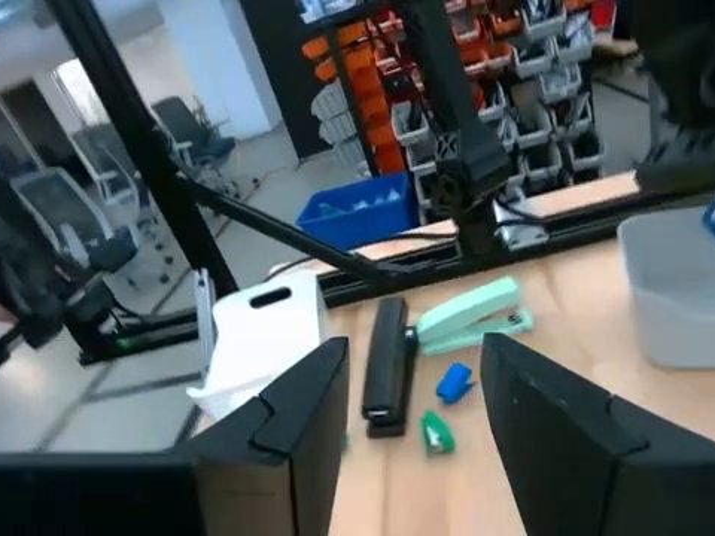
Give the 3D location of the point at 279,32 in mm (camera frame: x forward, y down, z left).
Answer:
(4077, -1986, 654)

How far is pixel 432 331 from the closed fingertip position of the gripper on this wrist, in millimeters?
405

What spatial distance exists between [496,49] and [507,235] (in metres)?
1.680

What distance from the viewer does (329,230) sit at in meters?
2.292

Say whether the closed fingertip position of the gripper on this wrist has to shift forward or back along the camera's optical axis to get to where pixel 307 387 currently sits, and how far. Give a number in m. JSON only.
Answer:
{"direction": "back", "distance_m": 0.032}

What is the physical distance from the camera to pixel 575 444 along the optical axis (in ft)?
0.215

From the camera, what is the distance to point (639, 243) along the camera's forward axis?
0.466 metres

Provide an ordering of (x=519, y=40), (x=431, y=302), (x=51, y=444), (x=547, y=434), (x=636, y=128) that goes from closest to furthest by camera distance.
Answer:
(x=547, y=434)
(x=431, y=302)
(x=519, y=40)
(x=51, y=444)
(x=636, y=128)

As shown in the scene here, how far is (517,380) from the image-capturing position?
8.4 cm

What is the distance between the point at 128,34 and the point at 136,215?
1.993 meters

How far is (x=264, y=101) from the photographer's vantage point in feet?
15.628

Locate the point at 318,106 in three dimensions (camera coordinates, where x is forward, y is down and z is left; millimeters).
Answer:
(2629, -876, 211)

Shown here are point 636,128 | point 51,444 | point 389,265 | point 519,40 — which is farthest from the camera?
point 636,128

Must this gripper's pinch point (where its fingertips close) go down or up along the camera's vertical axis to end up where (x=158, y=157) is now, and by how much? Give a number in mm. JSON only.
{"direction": "up", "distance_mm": 153}

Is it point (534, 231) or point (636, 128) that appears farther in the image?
point (636, 128)

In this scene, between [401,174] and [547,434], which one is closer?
[547,434]

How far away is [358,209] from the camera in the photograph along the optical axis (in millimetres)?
2293

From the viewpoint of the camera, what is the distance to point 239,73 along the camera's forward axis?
4.669m

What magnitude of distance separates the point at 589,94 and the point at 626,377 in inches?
77.71

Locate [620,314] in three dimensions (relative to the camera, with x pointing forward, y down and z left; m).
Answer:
(0.475, 0.047, -0.263)

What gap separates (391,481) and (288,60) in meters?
4.286

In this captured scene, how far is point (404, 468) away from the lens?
0.403 meters

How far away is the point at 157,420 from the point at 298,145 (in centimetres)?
306.9

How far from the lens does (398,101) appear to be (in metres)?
2.445

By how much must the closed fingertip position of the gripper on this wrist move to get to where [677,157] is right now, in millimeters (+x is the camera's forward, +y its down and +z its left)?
(214, -95, -205)

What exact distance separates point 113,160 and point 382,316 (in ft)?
13.178
